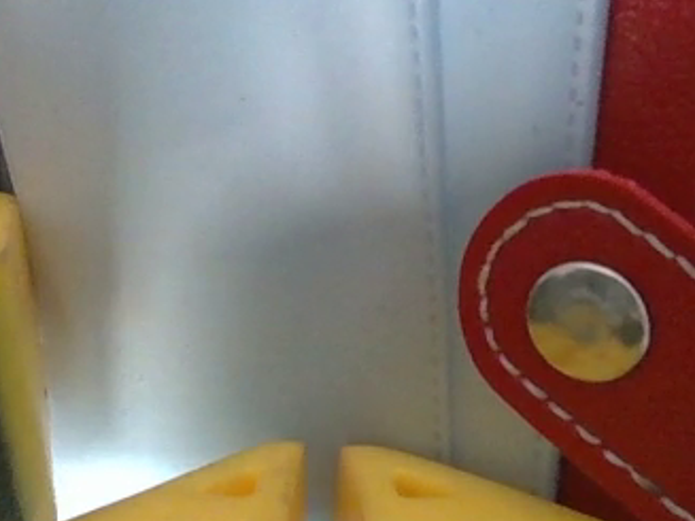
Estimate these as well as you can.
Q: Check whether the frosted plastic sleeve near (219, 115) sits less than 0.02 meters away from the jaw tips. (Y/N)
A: N
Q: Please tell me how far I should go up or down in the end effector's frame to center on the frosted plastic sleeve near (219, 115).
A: 0.039 meters up
